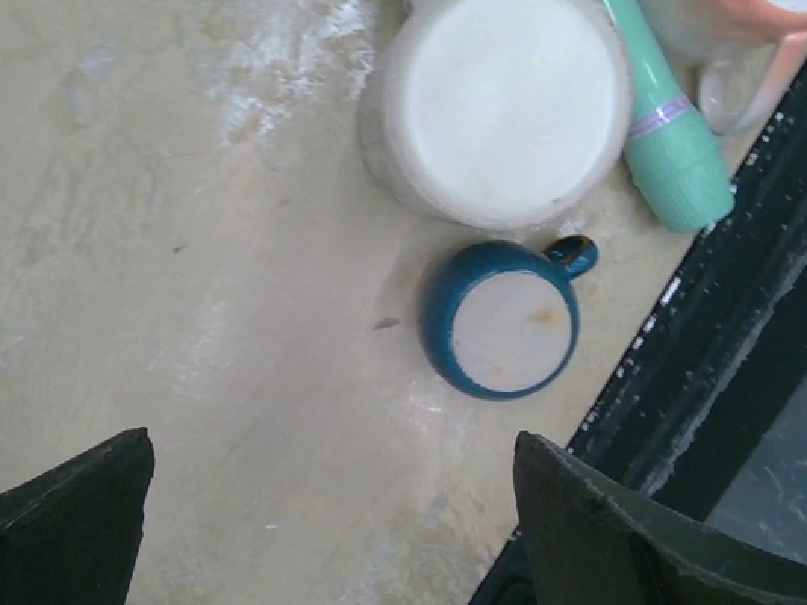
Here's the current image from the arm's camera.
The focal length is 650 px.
The cream mug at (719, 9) sits toward which compass direction, west or east, if this photo was taken with the camera level and looking south?
west
Which direction would be a mistaken instruction for sliding from the blue cup over to the cream mug in this image, left or right?
left
Were the teal tube dragged directly toward the gripper, would it drift right or left in this view?
left
If paint floods the photo upward from the bottom, does the blue cup stay clear of it longer than the teal tube?
no
If this photo were turned upside down, would the teal tube show up to the right or left of the blue cup?
left
